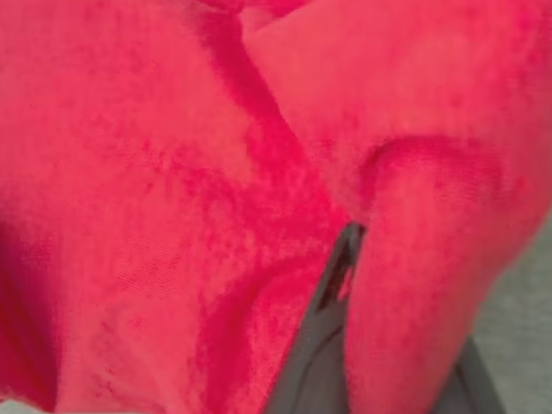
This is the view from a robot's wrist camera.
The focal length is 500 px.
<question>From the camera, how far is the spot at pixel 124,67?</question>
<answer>0.138m</answer>
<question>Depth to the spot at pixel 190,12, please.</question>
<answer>0.128m</answer>
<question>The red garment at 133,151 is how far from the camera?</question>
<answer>0.144m</answer>
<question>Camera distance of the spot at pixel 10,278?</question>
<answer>0.171m</answer>
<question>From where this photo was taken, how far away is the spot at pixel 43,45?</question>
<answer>0.145m</answer>
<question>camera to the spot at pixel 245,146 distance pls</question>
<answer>0.128m</answer>
